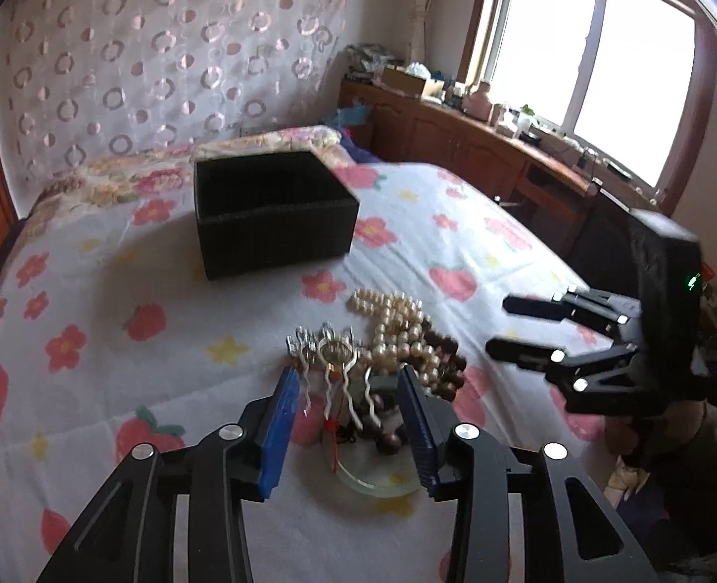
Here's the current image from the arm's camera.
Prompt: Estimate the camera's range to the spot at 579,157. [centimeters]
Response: 114 centimeters

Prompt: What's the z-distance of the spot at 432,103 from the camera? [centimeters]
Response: 148 centimeters

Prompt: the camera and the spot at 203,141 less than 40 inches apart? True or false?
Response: False

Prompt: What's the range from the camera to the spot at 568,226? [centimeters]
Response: 106 centimeters

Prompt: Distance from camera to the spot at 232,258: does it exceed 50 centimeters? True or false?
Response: False

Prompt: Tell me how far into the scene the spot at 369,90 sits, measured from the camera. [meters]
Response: 1.73 meters

